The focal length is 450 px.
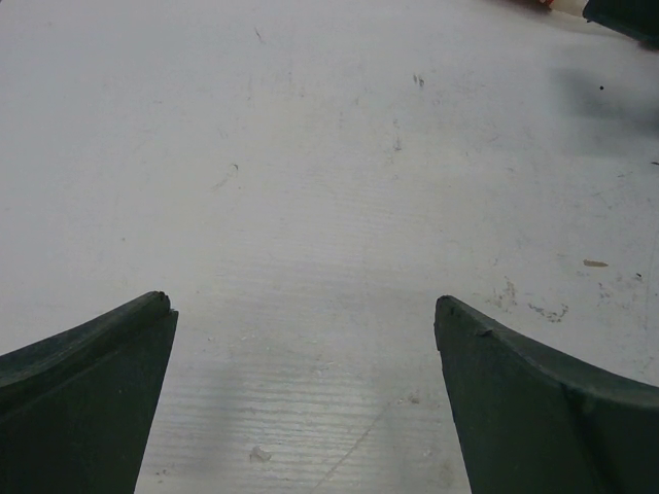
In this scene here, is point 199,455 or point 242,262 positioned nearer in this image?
point 199,455

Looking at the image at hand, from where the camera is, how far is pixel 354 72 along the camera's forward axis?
300 millimetres

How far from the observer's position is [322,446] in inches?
7.43

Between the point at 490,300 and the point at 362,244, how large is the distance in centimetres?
7.0

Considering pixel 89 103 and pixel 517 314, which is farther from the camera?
pixel 89 103

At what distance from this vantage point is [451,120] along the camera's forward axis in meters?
0.28

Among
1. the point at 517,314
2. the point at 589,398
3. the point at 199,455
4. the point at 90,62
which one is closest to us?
the point at 589,398

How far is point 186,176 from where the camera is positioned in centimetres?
25.3

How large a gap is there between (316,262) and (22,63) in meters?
0.25

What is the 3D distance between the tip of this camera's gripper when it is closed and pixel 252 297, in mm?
77

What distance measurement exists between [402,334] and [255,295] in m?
0.07

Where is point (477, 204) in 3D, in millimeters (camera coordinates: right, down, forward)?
(83, -24, 252)

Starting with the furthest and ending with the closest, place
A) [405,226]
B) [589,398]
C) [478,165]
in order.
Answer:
[478,165], [405,226], [589,398]

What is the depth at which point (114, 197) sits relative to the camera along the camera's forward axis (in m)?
0.24

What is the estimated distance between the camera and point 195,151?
0.26 metres

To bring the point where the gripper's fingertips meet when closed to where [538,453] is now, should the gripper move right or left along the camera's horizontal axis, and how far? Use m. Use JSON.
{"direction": "right", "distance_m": 0.046}

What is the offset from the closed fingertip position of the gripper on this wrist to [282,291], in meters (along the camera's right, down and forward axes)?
(-0.014, 0.004, 0.073)

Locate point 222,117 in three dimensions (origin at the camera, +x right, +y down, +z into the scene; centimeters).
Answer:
(-6.6, -8.0, 27.6)

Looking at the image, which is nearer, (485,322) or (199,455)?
(485,322)

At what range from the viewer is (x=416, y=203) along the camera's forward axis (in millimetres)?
251

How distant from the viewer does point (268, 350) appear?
20.8 cm

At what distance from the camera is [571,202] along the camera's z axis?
0.26m

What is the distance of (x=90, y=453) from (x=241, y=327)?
0.389 feet

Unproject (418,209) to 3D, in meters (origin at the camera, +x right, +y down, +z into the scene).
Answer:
(0.049, -0.021, 0.249)

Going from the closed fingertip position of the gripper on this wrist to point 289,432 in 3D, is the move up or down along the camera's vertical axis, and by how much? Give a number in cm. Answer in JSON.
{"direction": "down", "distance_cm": 6.2}

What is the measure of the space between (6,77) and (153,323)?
26.0 cm

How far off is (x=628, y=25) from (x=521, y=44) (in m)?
0.09
